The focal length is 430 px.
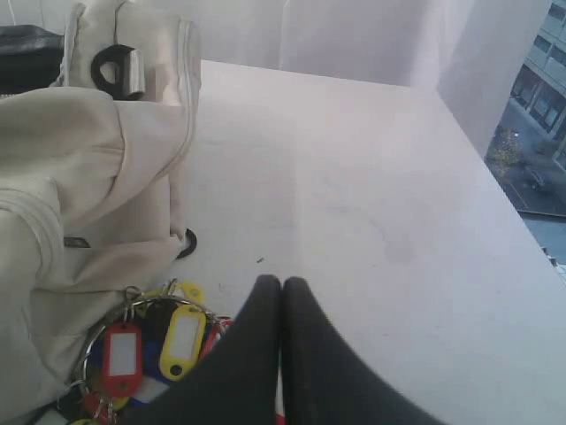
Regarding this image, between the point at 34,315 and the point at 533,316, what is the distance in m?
0.337

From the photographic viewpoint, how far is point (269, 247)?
1.195ft

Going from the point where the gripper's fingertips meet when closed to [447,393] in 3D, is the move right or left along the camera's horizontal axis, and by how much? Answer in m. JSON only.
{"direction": "right", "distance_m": 0.104}

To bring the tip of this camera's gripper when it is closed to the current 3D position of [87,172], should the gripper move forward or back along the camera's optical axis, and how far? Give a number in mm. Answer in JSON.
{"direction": "forward", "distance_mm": 94}

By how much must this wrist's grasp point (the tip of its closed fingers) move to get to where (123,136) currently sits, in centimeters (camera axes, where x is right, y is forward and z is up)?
(-8.1, 10.4, 6.0)

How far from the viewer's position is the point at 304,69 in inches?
29.78

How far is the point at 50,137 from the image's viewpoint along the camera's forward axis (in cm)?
21.6

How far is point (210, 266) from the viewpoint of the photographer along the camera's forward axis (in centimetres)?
33.9

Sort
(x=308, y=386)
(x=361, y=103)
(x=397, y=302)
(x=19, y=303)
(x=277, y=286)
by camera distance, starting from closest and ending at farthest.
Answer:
1. (x=308, y=386)
2. (x=277, y=286)
3. (x=19, y=303)
4. (x=397, y=302)
5. (x=361, y=103)

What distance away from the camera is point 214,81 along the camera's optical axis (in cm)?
64.5

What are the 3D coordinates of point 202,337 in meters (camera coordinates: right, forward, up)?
(-0.046, 0.254, -0.084)

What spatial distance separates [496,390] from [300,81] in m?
0.511

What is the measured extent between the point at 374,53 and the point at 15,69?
55.9 cm

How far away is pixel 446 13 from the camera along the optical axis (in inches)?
27.66

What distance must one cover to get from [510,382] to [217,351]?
10.95 inches

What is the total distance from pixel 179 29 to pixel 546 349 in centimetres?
34.9

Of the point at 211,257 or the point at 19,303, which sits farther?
the point at 211,257

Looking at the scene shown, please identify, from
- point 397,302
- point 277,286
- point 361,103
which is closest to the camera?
point 277,286

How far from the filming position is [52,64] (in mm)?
341

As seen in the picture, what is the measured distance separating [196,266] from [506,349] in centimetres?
23.1

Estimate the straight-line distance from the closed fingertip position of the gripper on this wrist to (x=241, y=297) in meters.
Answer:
0.206

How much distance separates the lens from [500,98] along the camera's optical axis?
2.369ft

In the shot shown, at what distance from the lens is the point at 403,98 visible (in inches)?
26.09

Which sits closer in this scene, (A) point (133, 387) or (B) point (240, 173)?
(A) point (133, 387)

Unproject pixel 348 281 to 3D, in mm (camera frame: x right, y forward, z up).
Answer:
(53, 344, -70)

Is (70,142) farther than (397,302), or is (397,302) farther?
(397,302)

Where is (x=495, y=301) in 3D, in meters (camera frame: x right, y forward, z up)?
(0.166, 0.343, -0.085)
